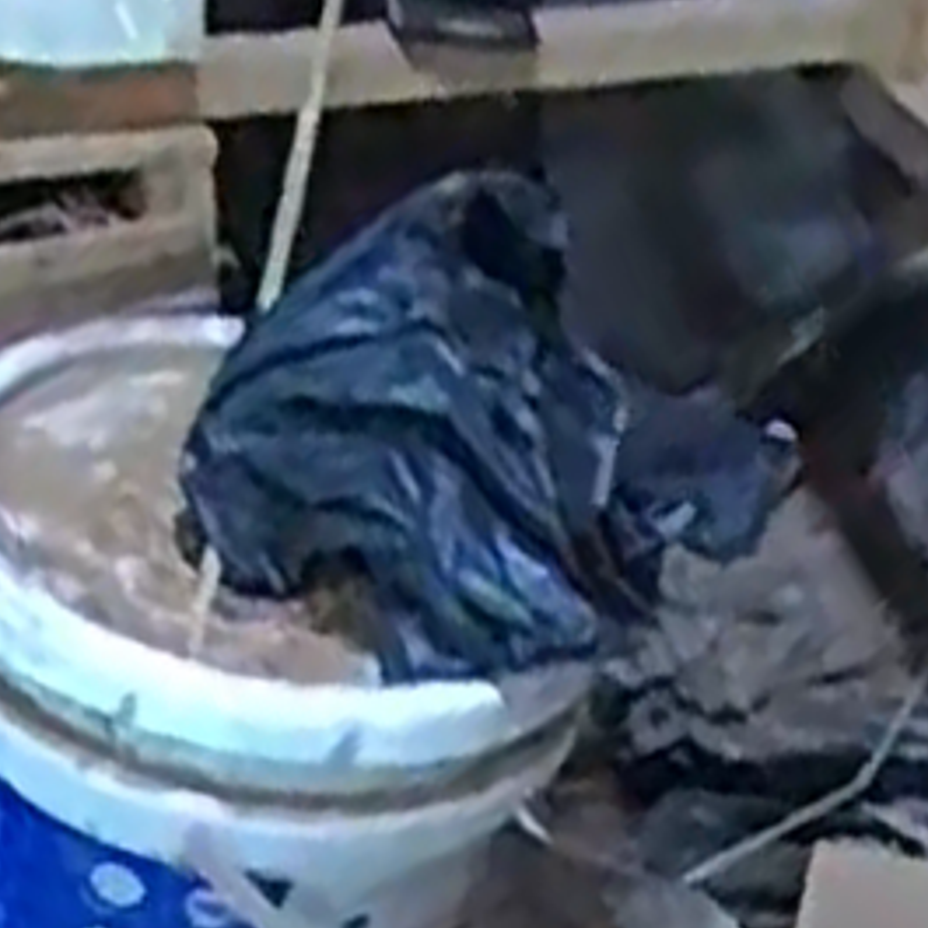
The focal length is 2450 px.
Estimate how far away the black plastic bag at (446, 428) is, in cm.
101.3
